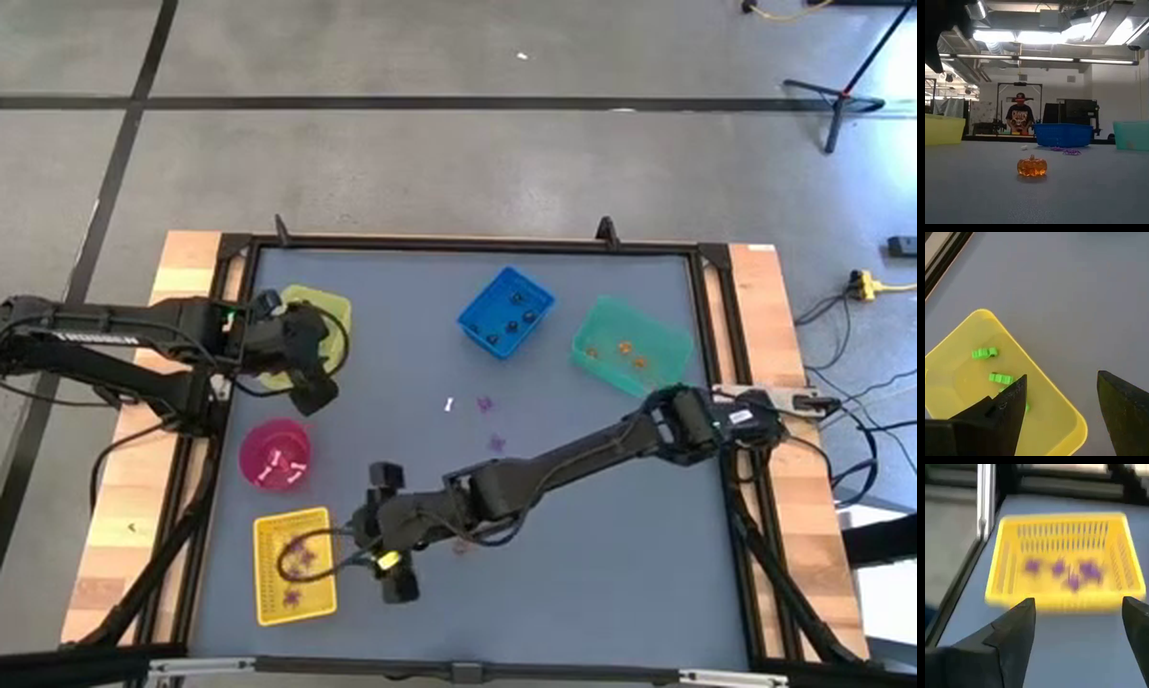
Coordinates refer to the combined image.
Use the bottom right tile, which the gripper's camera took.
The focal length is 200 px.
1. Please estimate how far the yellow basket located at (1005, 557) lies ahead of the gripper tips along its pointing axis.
Approx. 13.8 cm.
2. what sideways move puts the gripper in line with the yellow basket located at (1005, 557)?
Left by 7.5 cm.
